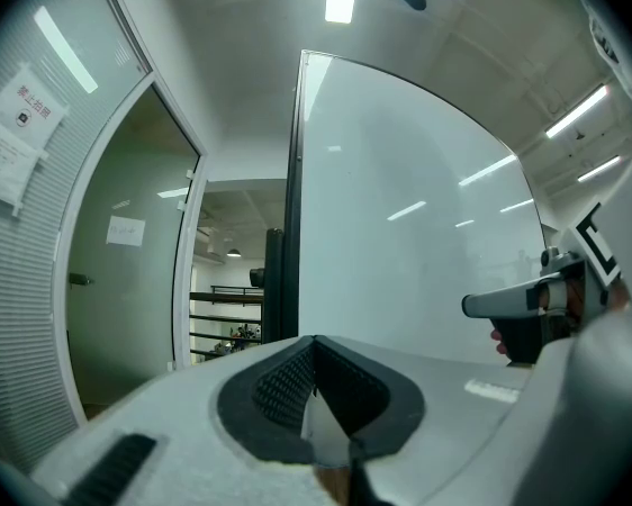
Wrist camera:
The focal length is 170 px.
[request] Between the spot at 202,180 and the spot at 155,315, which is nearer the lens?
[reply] spot at 155,315
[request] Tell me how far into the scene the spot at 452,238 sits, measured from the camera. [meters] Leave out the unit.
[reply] 0.25
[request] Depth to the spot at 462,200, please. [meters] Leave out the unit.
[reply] 0.27
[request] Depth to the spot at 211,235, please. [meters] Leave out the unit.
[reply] 3.63
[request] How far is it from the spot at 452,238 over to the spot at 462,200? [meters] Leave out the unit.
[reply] 0.09
